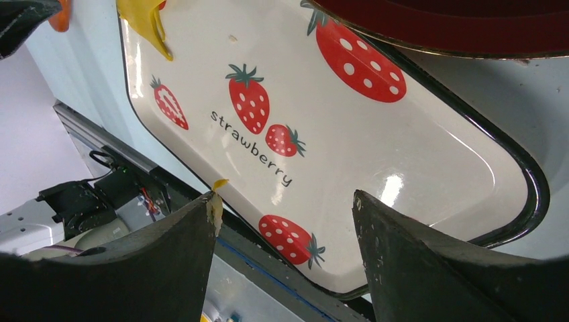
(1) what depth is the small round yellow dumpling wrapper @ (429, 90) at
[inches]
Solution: small round yellow dumpling wrapper not visible
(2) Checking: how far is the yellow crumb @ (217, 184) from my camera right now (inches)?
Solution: 14.4
